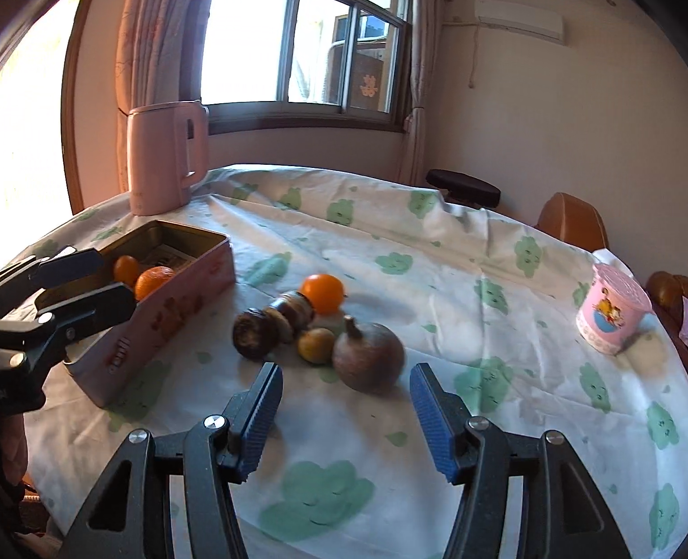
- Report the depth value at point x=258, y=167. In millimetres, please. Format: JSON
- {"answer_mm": 486}
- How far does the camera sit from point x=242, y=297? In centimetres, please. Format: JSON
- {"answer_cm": 25.0}
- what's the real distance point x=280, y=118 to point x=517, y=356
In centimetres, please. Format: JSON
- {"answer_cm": 149.9}
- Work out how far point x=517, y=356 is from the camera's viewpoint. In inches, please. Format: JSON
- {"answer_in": 8.3}
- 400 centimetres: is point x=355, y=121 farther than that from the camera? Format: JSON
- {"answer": false}
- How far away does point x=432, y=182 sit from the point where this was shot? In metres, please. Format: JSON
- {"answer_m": 1.923}
